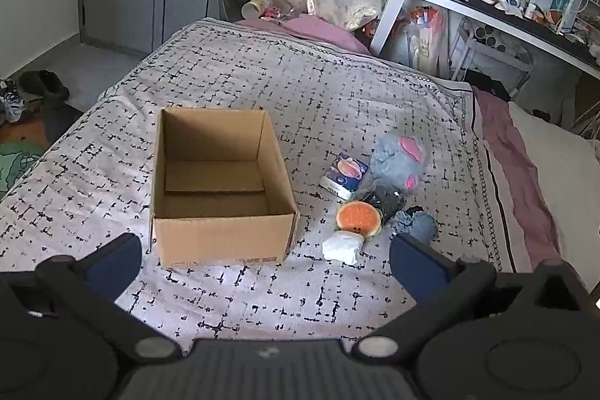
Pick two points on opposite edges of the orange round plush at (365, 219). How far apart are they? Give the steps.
Physical span: about 6.1 cm
Edges: (337, 211), (381, 225)
Apparent span = sqrt((381 - 337)^2 + (225 - 211)^2) = 46 px
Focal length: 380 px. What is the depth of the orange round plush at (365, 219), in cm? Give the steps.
Depth = focal length * physical span / apparent span = 380 * 6.1 / 46 = 50.4 cm
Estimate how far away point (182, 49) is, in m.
0.845
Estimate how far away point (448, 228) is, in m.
0.533
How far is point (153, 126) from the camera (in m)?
0.634
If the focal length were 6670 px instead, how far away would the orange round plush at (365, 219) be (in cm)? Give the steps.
Depth = focal length * physical span / apparent span = 6670 * 6.1 / 46 = 884.5 cm
